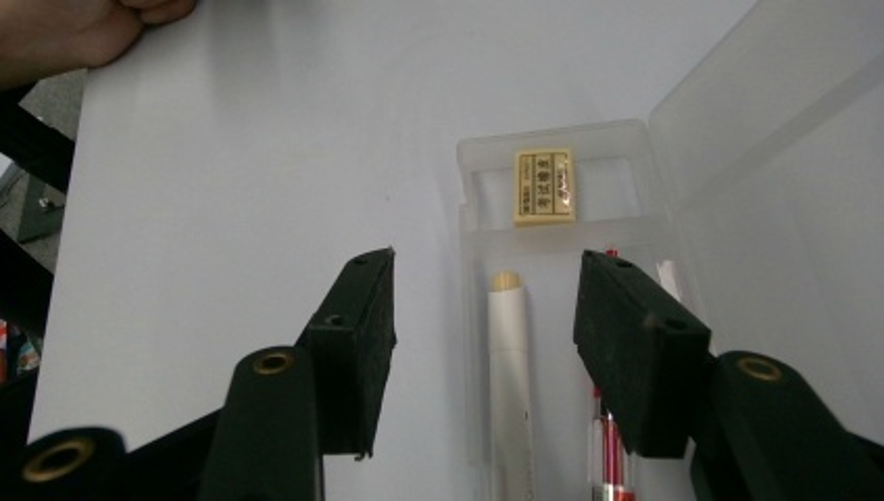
the white stick at (x=511, y=376) depth from viewpoint (m) = 0.148
tan eraser pixel = (x=543, y=186)
the red pen depth estimate (m) = 0.133
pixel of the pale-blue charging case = Can't see any pale-blue charging case
pixel of the case = (x=474, y=224)
